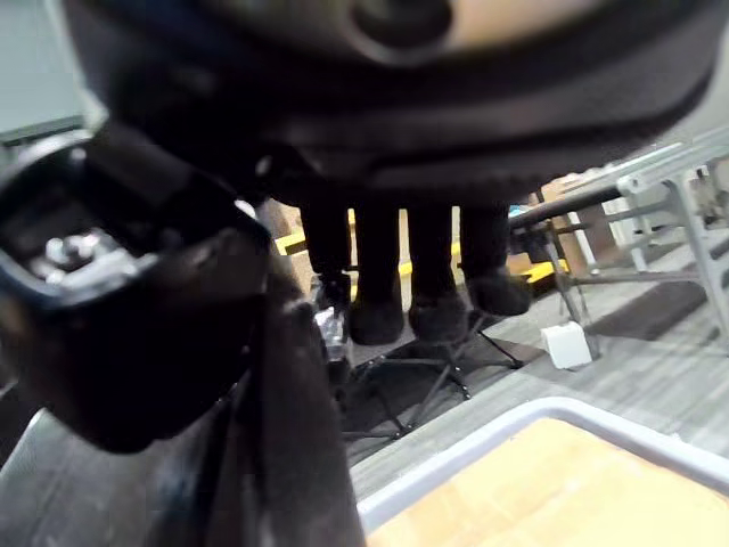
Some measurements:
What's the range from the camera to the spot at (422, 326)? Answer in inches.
4.3 inches.

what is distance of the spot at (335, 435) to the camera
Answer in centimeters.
6.7 centimeters.

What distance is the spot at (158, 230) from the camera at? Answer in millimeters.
50 millimeters.

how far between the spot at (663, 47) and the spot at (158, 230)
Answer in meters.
0.072 meters.

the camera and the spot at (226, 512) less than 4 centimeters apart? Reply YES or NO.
NO.

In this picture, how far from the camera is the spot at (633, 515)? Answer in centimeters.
21.0 centimeters.

